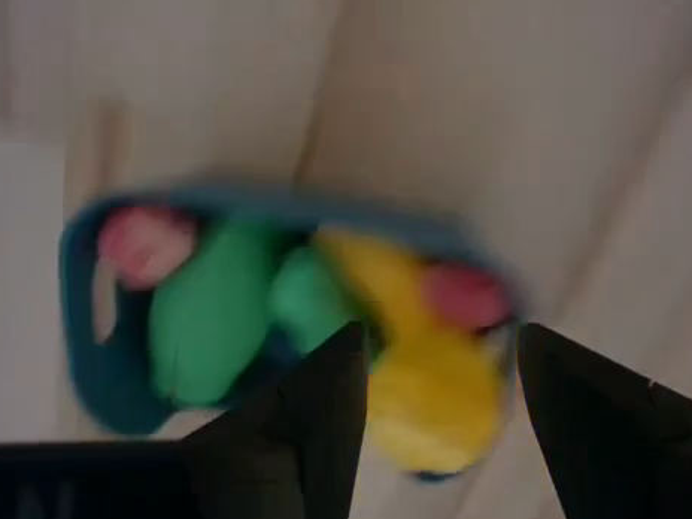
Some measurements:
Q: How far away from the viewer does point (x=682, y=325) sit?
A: ~21.8 centimetres.
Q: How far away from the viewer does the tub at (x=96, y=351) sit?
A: ~18.4 centimetres.
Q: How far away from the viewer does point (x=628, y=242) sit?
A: ~20.4 centimetres.
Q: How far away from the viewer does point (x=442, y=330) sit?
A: ~16.9 centimetres.
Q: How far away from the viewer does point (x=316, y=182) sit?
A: ~20.7 centimetres.
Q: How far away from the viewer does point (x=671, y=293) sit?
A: ~21.2 centimetres.
